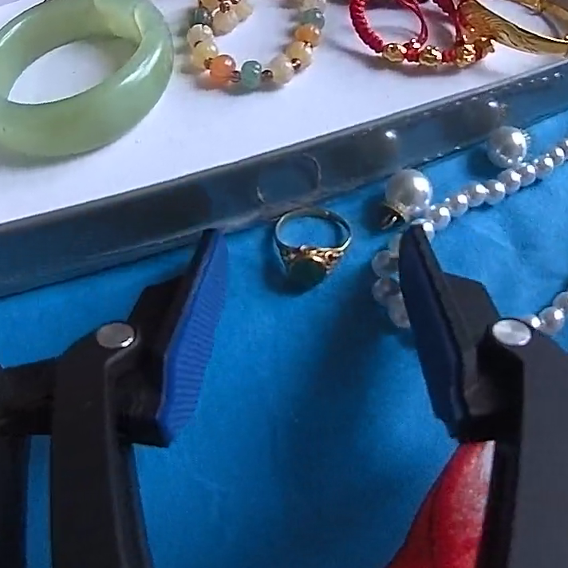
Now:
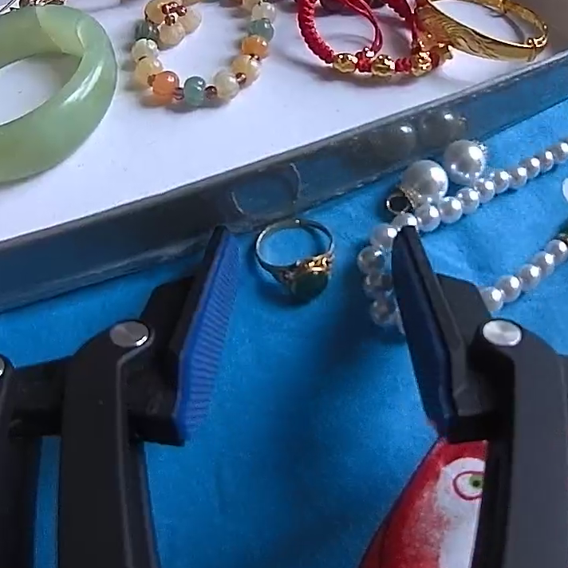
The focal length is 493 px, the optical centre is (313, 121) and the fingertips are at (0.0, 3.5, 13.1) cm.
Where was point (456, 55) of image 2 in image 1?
[498, 48]
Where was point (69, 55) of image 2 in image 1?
[122, 38]
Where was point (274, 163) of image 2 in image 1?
[324, 141]
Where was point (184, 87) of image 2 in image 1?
[241, 70]
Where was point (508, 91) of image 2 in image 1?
[546, 83]
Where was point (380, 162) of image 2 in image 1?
[427, 144]
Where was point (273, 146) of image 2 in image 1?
[324, 127]
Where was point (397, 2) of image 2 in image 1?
out of view
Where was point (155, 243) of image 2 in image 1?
[217, 214]
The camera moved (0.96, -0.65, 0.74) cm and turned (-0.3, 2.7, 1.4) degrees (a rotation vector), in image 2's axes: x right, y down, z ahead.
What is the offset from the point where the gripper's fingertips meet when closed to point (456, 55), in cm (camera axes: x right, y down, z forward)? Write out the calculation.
In image 1: (498, 48)
Lens distortion: too large to triangulate
Depth: about 19.1 cm
Right of the camera: about 5.7 cm
Down from the camera: about -2.7 cm
From the fingertips = (right, down, depth) - fingertips = (5.7, -2.7, 19.1) - (0.0, 3.5, 13.1) = (5.7, -6.2, 6.0) cm
Between the fingers? no
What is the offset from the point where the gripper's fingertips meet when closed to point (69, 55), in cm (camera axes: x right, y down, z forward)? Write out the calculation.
In image 1: (122, 38)
Lens distortion: too large to triangulate
Depth: about 17.2 cm
Right of the camera: about -9.4 cm
Down from the camera: about -2.6 cm
From the fingertips = (right, down, depth) - fingertips = (-9.4, -2.6, 17.2) - (0.0, 3.5, 13.1) = (-9.4, -6.1, 4.1) cm
Between the fingers? no
